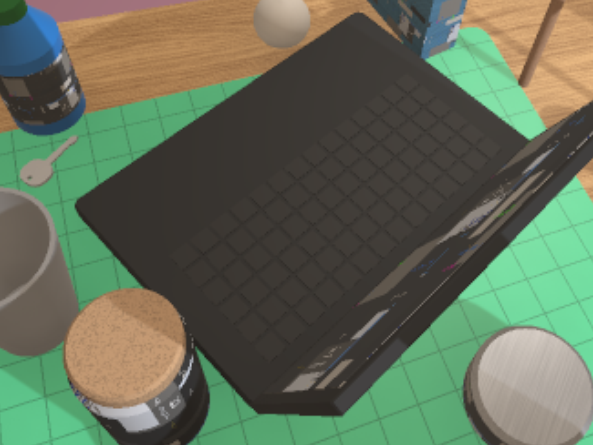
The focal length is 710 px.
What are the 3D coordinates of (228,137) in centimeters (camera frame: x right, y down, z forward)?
(-5.4, -7.2, 59.6)

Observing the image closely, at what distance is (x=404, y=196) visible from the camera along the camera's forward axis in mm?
569

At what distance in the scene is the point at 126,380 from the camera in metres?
0.382

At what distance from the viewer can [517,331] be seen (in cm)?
49.3

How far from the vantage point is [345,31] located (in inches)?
25.74

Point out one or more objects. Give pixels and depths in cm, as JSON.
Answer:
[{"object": "key", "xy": [42, 168], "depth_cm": 59.2}]

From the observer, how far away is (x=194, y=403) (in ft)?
1.468

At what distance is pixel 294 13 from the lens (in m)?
0.619

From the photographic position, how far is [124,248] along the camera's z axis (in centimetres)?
54.9

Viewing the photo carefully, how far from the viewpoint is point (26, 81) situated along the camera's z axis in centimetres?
54.9
